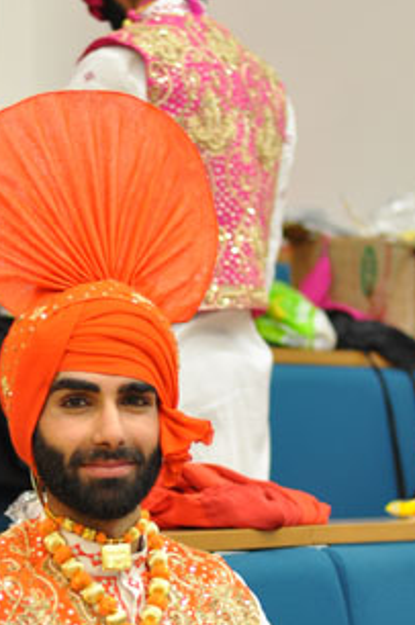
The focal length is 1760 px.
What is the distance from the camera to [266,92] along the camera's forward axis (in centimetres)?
324

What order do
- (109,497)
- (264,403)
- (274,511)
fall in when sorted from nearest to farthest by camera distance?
(109,497), (274,511), (264,403)

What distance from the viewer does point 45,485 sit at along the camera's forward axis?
2.14m

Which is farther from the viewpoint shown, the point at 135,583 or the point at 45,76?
the point at 45,76

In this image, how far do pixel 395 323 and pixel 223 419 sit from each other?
1.47m

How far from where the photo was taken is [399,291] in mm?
4541

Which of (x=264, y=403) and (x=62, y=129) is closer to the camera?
(x=62, y=129)

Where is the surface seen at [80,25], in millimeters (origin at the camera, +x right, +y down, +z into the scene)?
(-434, -980, 6072)

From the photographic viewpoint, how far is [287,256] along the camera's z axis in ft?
16.4

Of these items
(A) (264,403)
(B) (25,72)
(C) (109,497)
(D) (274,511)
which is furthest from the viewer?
(B) (25,72)

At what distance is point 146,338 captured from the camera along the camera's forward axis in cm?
216

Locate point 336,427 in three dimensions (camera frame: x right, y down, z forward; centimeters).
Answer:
(30, 27, 409)

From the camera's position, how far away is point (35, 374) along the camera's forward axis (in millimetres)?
2134

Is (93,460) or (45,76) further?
(45,76)

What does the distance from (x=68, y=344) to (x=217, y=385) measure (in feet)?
3.34

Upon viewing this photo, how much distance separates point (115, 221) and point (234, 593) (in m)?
0.50

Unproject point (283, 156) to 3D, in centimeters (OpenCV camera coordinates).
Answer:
(14, -29, 334)

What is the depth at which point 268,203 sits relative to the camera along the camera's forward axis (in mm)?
3305

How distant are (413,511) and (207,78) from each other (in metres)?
0.93

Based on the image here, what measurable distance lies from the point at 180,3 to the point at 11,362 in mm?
1199

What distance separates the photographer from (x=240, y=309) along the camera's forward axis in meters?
3.19

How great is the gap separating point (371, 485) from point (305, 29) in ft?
6.31

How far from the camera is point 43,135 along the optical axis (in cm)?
233
